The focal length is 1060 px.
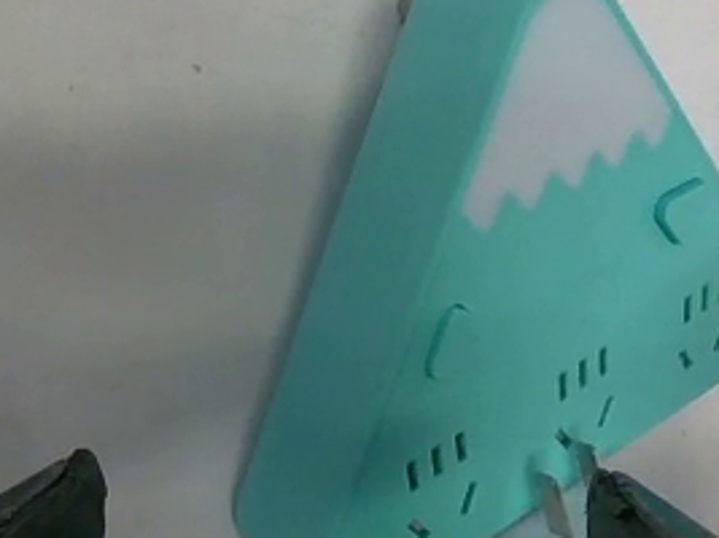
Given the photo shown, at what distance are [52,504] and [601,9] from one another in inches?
5.29

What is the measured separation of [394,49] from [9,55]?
7.1 cm

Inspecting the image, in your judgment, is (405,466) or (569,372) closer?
(405,466)

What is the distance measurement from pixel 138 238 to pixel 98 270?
0.033 feet

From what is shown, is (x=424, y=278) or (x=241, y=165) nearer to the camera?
(x=424, y=278)

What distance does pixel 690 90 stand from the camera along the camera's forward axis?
0.287 m

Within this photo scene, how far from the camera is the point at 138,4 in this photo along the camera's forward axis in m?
0.201

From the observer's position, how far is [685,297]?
244mm

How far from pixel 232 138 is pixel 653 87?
8.5cm

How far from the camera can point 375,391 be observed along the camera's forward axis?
195 mm

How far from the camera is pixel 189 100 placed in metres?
0.208

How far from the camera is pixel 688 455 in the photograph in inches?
12.13

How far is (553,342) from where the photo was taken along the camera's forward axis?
221 millimetres

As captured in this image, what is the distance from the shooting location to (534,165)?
20.1cm

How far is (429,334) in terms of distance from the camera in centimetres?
19.8

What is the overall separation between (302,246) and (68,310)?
0.052 meters

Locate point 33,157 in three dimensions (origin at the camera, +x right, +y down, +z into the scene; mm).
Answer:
(-58, -20, 193)

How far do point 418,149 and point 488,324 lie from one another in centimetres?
3.7

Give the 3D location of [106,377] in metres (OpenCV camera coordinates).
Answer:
(-0.049, 0.021, 0.205)

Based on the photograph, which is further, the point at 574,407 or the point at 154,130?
the point at 574,407

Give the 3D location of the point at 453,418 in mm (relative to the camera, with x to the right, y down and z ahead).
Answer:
(19, 30, 209)
